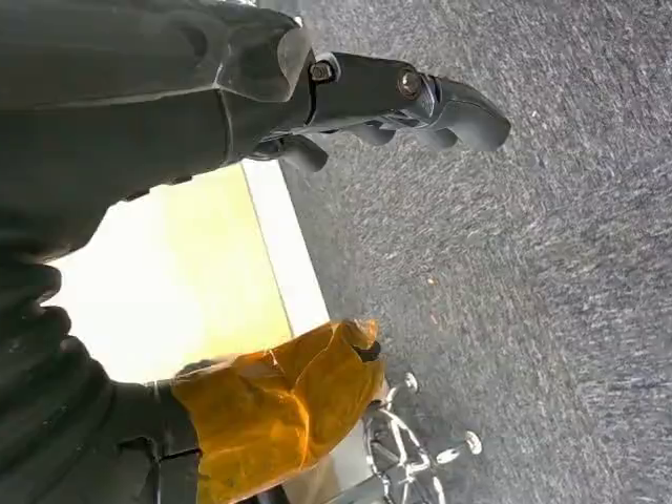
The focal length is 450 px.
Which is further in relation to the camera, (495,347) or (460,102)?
(495,347)

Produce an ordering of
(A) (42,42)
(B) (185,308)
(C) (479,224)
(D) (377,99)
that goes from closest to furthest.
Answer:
(A) (42,42) → (D) (377,99) → (C) (479,224) → (B) (185,308)

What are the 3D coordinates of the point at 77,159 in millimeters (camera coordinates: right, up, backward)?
(-99, 36, -186)

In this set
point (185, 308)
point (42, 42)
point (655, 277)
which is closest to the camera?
point (42, 42)

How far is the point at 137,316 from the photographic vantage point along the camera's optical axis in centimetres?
127.1

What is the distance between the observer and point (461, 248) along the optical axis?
82.8cm

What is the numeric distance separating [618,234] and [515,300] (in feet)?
0.727

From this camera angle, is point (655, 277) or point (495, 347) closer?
point (655, 277)

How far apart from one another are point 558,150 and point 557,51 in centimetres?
13.0

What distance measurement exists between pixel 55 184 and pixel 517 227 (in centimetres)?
65.2

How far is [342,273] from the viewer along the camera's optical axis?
125.5cm

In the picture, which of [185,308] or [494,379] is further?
[185,308]

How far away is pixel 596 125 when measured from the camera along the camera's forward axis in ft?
1.804

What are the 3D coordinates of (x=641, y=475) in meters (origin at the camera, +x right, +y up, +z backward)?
(0.433, -0.318, -0.591)

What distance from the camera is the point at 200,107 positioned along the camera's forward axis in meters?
0.207

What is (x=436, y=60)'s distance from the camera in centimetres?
78.6

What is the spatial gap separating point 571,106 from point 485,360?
473 millimetres

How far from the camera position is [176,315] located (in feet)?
4.314

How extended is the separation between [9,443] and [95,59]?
0.151 m

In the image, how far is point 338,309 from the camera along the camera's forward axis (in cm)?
131.3

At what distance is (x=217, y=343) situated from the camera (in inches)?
52.76

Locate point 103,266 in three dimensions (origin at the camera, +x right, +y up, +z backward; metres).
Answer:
(-0.615, -0.039, -1.269)

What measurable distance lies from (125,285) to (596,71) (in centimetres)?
120.1
